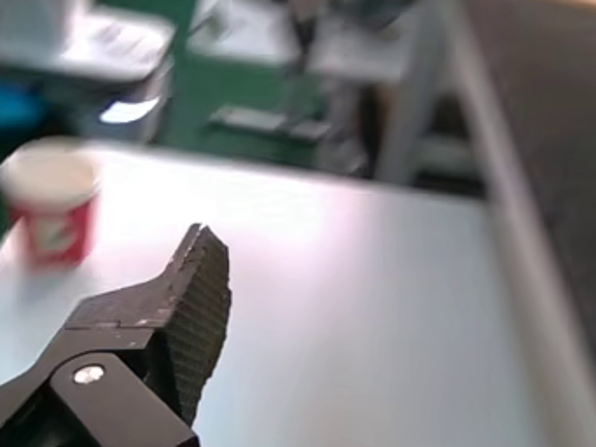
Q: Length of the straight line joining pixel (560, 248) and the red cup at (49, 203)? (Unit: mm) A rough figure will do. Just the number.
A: 500
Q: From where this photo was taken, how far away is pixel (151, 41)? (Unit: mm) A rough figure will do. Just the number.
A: 2890
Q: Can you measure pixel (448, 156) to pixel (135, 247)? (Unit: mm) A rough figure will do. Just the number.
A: 638
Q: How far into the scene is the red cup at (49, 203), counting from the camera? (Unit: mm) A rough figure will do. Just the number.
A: 800
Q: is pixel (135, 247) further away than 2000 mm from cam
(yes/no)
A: no
